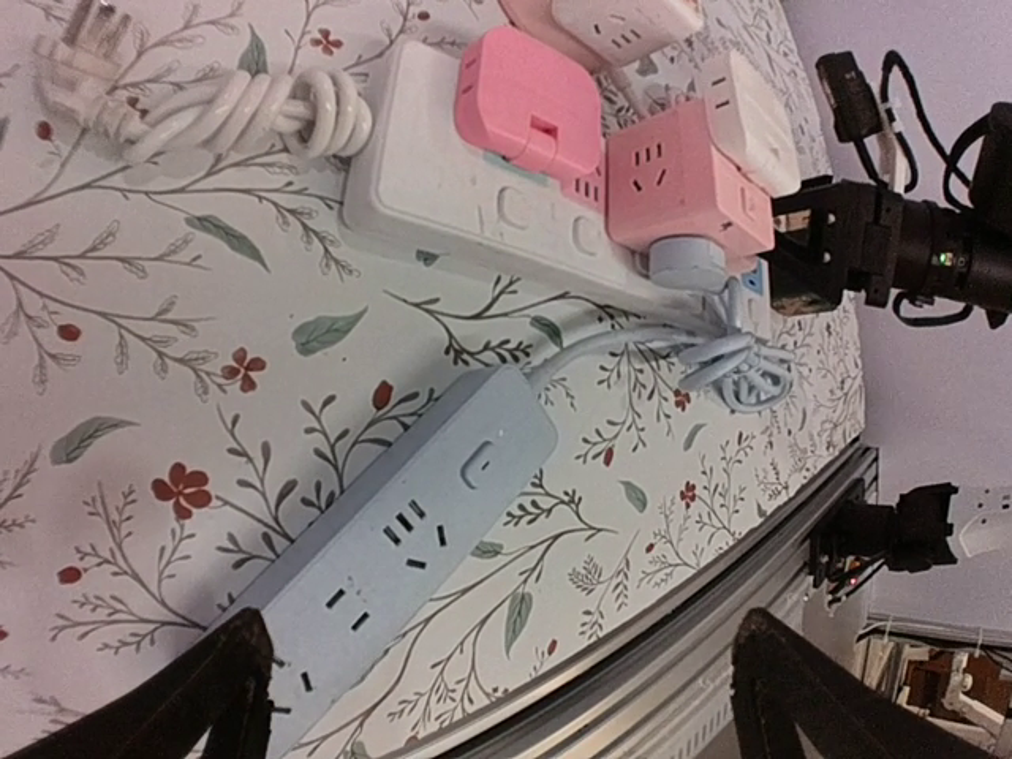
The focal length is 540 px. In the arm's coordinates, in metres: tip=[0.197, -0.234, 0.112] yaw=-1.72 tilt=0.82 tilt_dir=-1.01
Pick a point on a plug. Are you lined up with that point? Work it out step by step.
Plug: at (79, 64)
Where the gripper would land if it went straight down: (334, 551)
Offset right in the picture ≈ -0.100 m
Offset up in the picture ≈ 0.163 m
Picture right, in the arm's axes = (cos(yaw), sin(yaw)) = (cos(-1.72), sin(-1.72)) = (-0.149, -0.989)
Picture up, in the arm's axes = (-sin(yaw), cos(yaw)) = (0.989, -0.149)
Move = offset right · picture right + offset up · picture up = -0.100 · (-0.149, -0.989) + 0.163 · (0.989, -0.149) = (0.176, 0.075) m
New position = tip + move = (0.197, -0.234) + (0.176, 0.075) = (0.373, -0.159) m
Distance to move = √(0.176² + 0.075²) = 0.191 m
Lined up (within 0.02 m)? 0.191 ≥ 0.02, so no
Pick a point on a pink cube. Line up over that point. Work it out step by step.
Pink cube: at (672, 185)
Where the gripper would land if it went straight down: (334, 551)
Offset right in the picture ≈ 0.129 m
Offset up in the picture ≈ 0.141 m
Picture right, in the arm's axes = (cos(yaw), sin(yaw)) = (cos(-1.72), sin(-1.72)) = (-0.149, -0.989)
Picture up, in the arm's axes = (-sin(yaw), cos(yaw)) = (0.989, -0.149)
Move = offset right · picture right + offset up · picture up = 0.129 · (-0.149, -0.989) + 0.141 · (0.989, -0.149) = (0.120, -0.149) m
New position = tip + move = (0.197, -0.234) + (0.120, -0.149) = (0.317, -0.383) m
Distance to move = √(0.120² + (-0.149)²) = 0.191 m
Already lined up (within 0.02 m)? 0.191 ≥ 0.02, so no
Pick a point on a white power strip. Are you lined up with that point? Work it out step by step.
White power strip: at (422, 190)
Where the gripper would land if it went straight down: (334, 551)
Offset right in the picture ≈ 0.029 m
Offset up in the picture ≈ 0.122 m
Picture right, in the arm's axes = (cos(yaw), sin(yaw)) = (cos(-1.72), sin(-1.72)) = (-0.149, -0.989)
Picture up, in the arm's axes = (-sin(yaw), cos(yaw)) = (0.989, -0.149)
Move = offset right · picture right + offset up · picture up = 0.029 · (-0.149, -0.989) + 0.122 · (0.989, -0.149) = (0.116, -0.047) m
New position = tip + move = (0.197, -0.234) + (0.116, -0.047) = (0.313, -0.281) m
Distance to move = √(0.116² + (-0.047)²) = 0.125 m
Lined up (within 0.02 m)? 0.125 ≥ 0.02, so no
